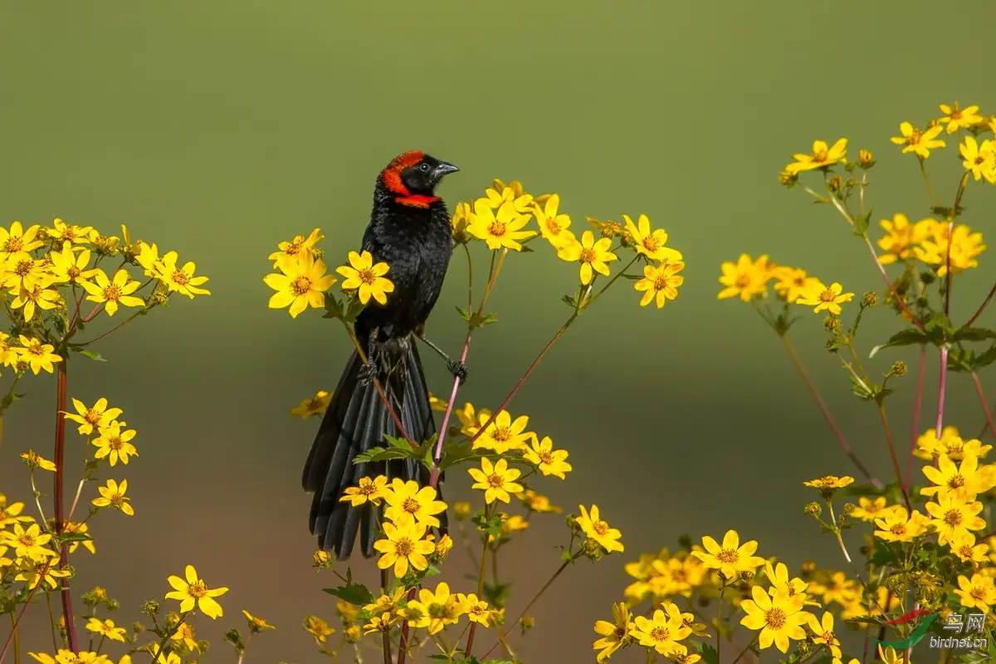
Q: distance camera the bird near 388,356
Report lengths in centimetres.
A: 86.3 cm
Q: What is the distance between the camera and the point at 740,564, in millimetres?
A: 645 mm
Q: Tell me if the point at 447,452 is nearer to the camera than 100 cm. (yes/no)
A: yes
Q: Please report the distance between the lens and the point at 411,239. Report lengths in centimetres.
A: 86.5 cm
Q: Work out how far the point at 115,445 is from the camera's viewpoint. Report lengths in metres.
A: 0.670 m
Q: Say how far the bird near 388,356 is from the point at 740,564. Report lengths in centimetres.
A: 28.7 cm
